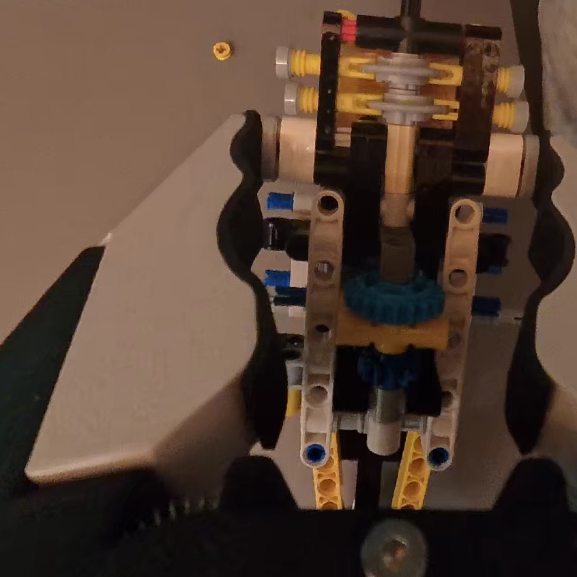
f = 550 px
Identify whichever of the spot at pixel [516, 249] and the spot at pixel [455, 200] lies farther from the camera.
The spot at pixel [516, 249]
Identify whichever of the spot at pixel [545, 45] and the spot at pixel [444, 419] lies farther from the camera.
The spot at pixel [545, 45]
Identify whichever of the spot at pixel [422, 464] and the spot at pixel [468, 203] lies farther from the camera.
The spot at pixel [422, 464]
Need depth of the spot at pixel [432, 266] from the camera. In cm, please. A rough figure will do. Say it as you would aloud.
Thirteen centimetres
